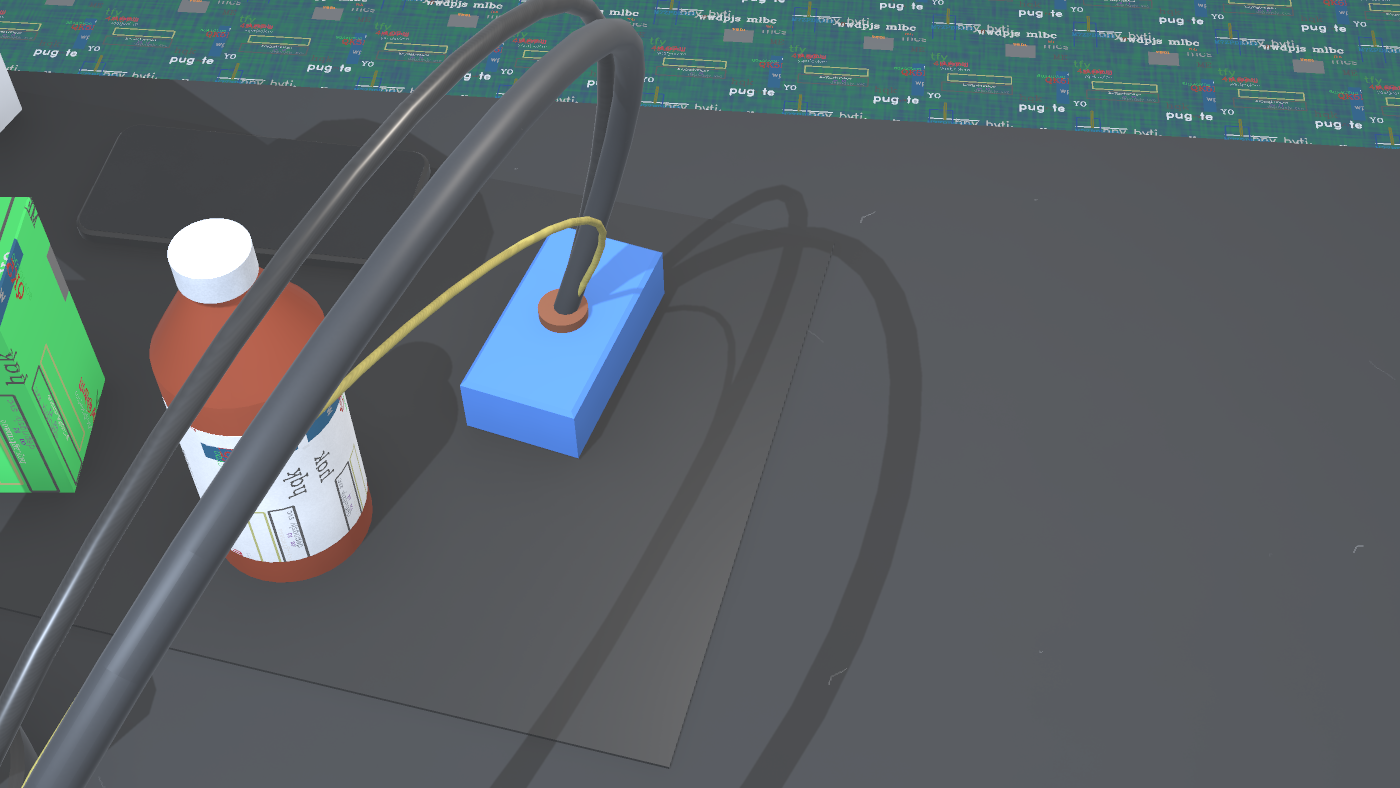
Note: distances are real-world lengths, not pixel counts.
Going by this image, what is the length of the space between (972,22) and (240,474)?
209.5 cm

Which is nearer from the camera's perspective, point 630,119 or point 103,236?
point 630,119

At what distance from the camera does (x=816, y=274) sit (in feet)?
2.94

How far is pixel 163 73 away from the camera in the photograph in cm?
235.7

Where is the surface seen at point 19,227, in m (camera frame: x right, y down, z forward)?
(-0.271, -0.066, 0.762)

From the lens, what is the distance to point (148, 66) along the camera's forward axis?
236.5cm

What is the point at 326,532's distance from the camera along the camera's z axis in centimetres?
77.9

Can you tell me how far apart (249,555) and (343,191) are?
295 millimetres

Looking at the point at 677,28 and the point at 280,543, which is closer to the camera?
the point at 280,543

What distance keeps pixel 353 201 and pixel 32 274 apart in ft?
0.61

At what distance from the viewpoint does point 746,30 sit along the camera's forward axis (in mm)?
2388

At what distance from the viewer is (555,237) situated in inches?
34.33

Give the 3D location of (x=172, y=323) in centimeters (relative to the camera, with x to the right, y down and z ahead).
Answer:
(-19.4, -2.6, 70.4)

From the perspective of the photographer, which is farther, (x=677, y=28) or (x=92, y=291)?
(x=677, y=28)

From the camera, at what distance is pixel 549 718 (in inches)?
29.60

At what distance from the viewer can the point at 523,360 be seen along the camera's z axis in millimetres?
826

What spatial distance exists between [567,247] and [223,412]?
8.34 inches

